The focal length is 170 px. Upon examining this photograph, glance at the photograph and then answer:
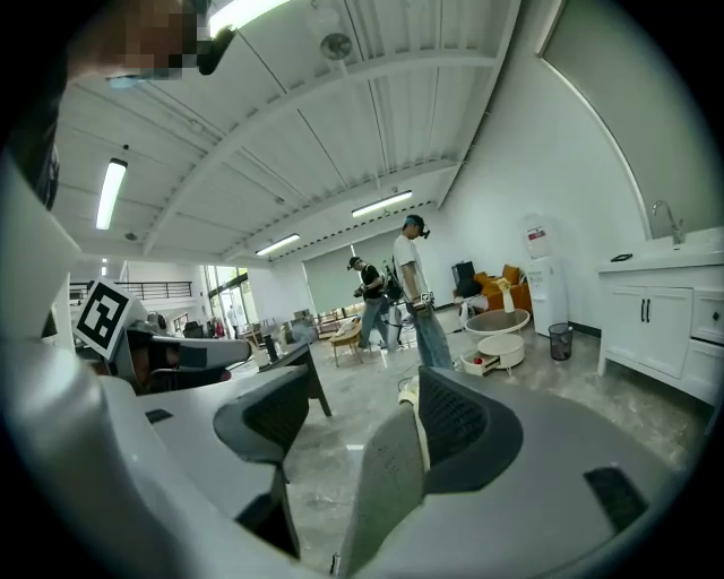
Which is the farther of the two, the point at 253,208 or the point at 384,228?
the point at 384,228

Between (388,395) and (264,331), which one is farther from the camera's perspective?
(264,331)

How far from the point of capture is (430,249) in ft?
13.719

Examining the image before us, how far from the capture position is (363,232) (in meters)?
4.539

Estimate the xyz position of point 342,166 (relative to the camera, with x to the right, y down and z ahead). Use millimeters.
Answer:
(-294, -1746, 2168)

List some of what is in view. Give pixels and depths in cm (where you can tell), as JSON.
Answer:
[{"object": "cabinet", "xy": [666, 322]}, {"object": "people", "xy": [413, 294], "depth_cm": 133.6}, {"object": "chair", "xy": [390, 499]}, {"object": "clothing", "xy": [421, 431]}]

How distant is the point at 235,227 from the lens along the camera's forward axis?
2736mm

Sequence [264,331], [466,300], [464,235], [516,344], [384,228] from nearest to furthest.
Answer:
[516,344] < [466,300] < [464,235] < [384,228] < [264,331]

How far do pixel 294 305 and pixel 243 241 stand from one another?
7.637 feet

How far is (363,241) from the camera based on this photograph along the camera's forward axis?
181.93 inches

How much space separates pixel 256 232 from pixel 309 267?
1.911 meters

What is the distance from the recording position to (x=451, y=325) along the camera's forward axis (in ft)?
9.441

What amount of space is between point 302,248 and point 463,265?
4349 millimetres

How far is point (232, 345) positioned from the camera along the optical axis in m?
0.144

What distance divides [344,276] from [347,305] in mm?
821

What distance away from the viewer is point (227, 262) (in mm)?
3650

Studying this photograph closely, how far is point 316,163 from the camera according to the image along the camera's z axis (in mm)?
1963

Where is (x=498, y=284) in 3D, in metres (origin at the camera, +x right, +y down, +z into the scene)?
(1.305, -0.028, 1.393)
